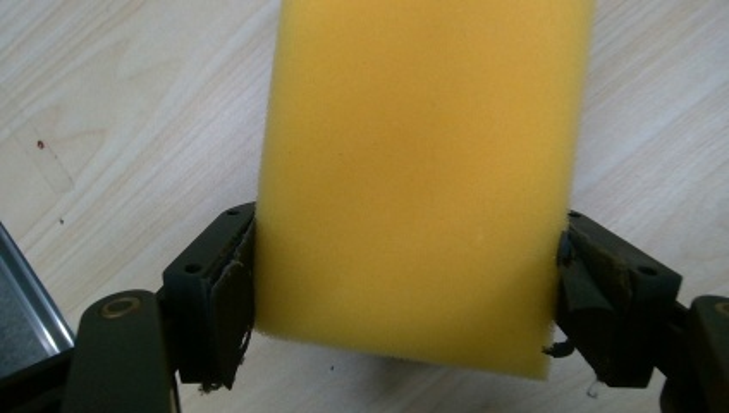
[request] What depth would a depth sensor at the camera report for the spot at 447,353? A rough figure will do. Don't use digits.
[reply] Eight centimetres
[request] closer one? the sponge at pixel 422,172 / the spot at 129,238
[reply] The sponge at pixel 422,172
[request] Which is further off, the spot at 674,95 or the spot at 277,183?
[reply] The spot at 674,95
